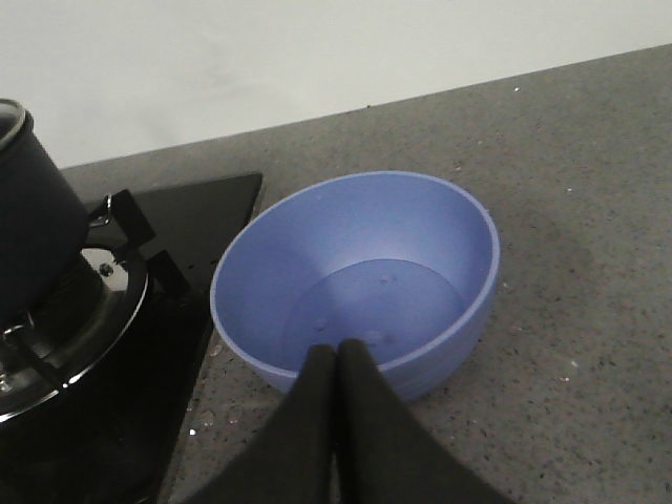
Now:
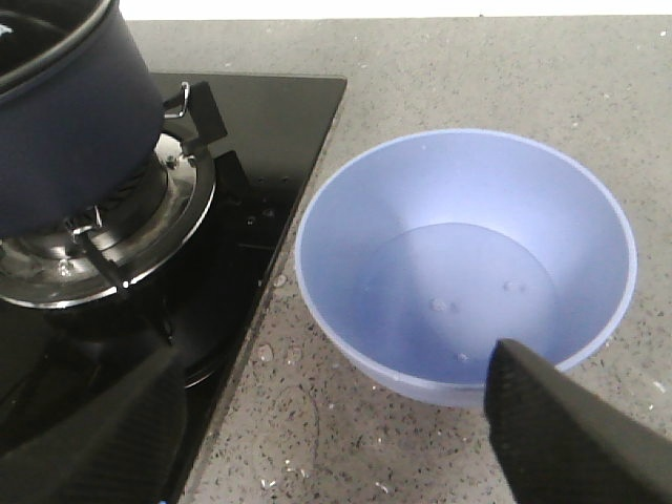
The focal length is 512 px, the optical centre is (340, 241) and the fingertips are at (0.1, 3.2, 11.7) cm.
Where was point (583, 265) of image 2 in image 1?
[469, 261]
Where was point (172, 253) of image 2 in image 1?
[110, 347]
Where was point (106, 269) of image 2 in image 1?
[44, 369]
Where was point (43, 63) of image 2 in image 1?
out of view
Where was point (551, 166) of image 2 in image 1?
[425, 187]
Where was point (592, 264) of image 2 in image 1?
[474, 257]
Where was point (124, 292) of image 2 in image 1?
[65, 392]
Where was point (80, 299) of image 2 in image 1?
[20, 409]
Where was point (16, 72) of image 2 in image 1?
out of view
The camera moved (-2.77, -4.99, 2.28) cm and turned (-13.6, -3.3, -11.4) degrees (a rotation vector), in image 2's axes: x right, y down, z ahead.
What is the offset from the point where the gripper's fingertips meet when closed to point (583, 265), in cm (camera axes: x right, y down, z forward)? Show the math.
Match in image 1: (469, 261)
Lens distortion: small
Corrected for the turn = (469, 261) rotated by (13.6, 3.3, 11.4) degrees = (508, 167)
Parallax in y = 167 − 265 = -98 px
Pixels from centre = 167 − 241 = -74 px
Depth = (focal length × move down − pixels from centre × move ahead) ÷ parallax = (512 × (-4.99) − (-74) × 2.28) ÷ (-98) = (-2554.88 − (-168.72)) ÷ (-98) = -2386.16 ÷ (-98) = 24.3 cm
Right of the camera = (x − centre x) × depth ÷ focal length = (583 − 340) × 24.3 ÷ 512 = 11.5 cm
Down from the camera = (y − centre y) × depth ÷ focal length = (265 − 241) × 24.3 ÷ 512 = 1.1 cm
Offset = (right, down, depth) − fingertips = (11.5, 1.1, 24.3) − (0.1, 3.2, 11.7) = (11.4, -2.1, 12.6) cm
Between the fingers? no
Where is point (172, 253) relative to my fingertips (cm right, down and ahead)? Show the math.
Match in image 1: (110, 347)
Lens distortion: small
Corrected for the turn = (110, 347) rotated by (13.6, 3.3, 11.4) degrees = (143, 181)
Parallax in y = 181 − 253 = -72 px
Pixels from centre = 181 − 241 = -60 px
Depth = (focal length × move down − pixels from centre × move ahead) ÷ parallax = (512 × (-4.99) − (-60) × 2.28) ÷ (-72) = (-2554.88 − (-136.8)) ÷ (-72) = -2418.08 ÷ (-72) = 33.6 cm
Right of the camera = (x − centre x) × depth ÷ focal length = (172 − 340) × 33.6 ÷ 512 = -11.0 cm
Down from the camera = (y − centre y) × depth ÷ focal length = (253 − 241) × 33.6 ÷ 512 = 0.8 cm
Offset = (right, down, depth) − fingertips = (-11.0, 0.8, 33.6) − (0.1, 3.2, 11.7) = (-11.1, -2.4, 21.9) cm
Between the fingers? no
